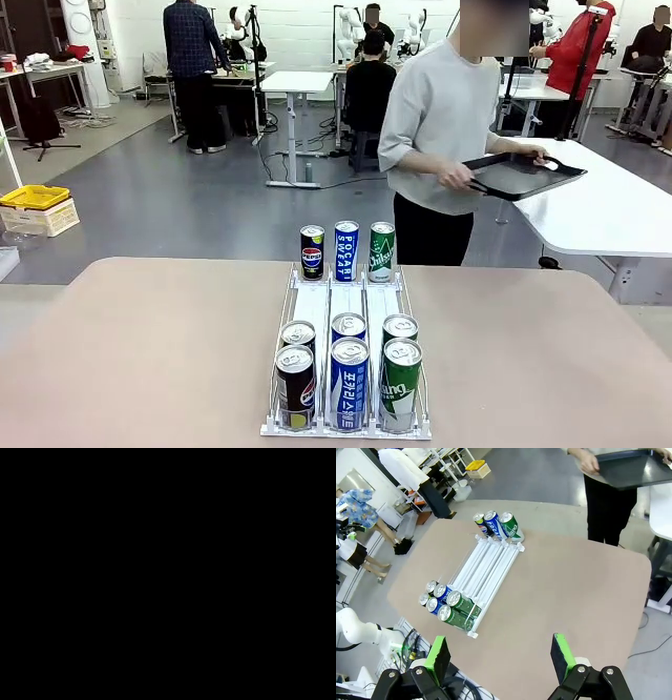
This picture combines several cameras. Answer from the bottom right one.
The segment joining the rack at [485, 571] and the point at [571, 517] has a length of 58 inches.
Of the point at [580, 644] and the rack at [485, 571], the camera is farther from the rack at [485, 571].
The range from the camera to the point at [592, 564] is 23 inches.
